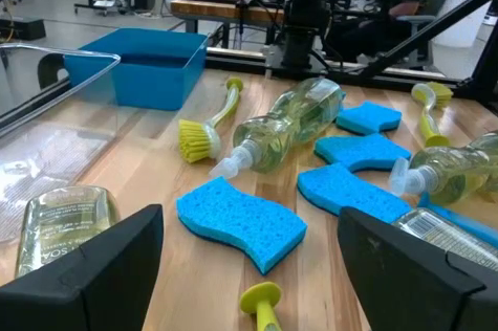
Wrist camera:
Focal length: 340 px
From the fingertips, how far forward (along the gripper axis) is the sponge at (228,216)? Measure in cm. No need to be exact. Estimated 17 centimeters.
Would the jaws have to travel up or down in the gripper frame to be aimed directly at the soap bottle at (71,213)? In the end effector's frame, pointing straight at the soap bottle at (71,213) requires the gripper to move down.
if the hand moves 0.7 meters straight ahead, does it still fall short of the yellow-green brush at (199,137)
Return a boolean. False
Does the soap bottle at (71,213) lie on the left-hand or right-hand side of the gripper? Easy: left.
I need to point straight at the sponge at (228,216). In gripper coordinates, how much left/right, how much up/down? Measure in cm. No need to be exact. To center the sponge at (228,216) on the tool axis, the gripper moves 1 centimeter to the left and 9 centimeters down.
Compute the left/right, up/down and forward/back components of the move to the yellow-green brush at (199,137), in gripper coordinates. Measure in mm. Go 43 millimeters to the left, 50 millimeters down and 288 millimeters forward.
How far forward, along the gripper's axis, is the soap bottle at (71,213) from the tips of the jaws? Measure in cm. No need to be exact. Estimated 10 centimeters.
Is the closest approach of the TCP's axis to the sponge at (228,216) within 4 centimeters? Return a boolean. False
